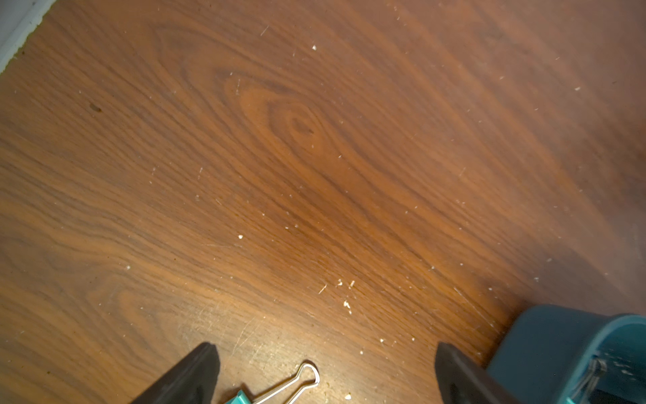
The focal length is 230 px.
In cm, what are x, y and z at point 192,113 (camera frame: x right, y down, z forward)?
(-10.1, -7.4, 17.6)

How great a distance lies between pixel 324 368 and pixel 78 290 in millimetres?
193

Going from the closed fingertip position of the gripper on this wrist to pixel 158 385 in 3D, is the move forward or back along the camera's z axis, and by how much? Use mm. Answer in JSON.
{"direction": "back", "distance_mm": 27}

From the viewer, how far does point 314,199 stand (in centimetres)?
19.1

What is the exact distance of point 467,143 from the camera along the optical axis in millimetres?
217

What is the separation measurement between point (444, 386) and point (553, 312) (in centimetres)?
19.5

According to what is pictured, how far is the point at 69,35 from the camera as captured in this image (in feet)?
0.536

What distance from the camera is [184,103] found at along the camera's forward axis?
0.175 metres

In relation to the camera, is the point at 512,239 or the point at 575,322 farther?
the point at 512,239

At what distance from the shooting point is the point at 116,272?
0.166 m

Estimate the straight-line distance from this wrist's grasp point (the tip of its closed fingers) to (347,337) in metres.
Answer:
0.112

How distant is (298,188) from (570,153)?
28.7 centimetres

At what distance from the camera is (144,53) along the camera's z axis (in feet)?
0.560

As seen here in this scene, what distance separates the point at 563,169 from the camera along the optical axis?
0.771ft

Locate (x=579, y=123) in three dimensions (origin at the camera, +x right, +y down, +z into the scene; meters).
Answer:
(0.270, -0.092, 0.239)

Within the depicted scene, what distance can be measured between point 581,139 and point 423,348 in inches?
10.41

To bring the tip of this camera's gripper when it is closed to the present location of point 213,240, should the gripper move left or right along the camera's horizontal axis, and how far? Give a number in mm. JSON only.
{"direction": "left", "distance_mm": 86}

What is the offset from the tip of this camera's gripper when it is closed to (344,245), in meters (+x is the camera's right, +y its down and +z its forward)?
(0.018, -0.026, 0.100)

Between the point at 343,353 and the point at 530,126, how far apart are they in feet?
0.906

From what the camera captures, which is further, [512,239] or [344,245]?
[512,239]

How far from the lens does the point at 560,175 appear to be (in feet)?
0.769

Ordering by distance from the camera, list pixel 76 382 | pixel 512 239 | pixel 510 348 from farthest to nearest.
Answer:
pixel 512 239
pixel 510 348
pixel 76 382

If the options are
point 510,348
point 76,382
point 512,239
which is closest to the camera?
point 76,382

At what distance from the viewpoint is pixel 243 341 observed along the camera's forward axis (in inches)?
7.11

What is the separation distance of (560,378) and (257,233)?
0.241 metres

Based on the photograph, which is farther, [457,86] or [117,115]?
[457,86]

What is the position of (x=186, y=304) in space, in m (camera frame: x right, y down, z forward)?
(-0.105, 0.064, 0.174)
